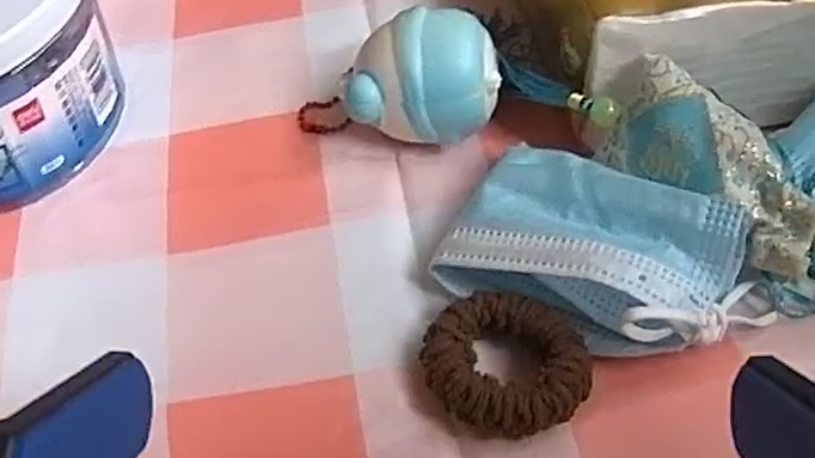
how wide the blue pleated face mask at pixel (x=573, y=238) is?
0.050 m
real length of the blue pleated face mask at pixel (x=573, y=238)?
0.099 m
When you look at this picture and think about how far things are from the camera, which would you say is nearer, the blue pleated face mask at pixel (x=573, y=238) or the checked desk at pixel (x=238, y=208)?
the blue pleated face mask
The checked desk at pixel (x=238, y=208) from the blue pleated face mask at pixel (x=573, y=238), distance?
0.115 m
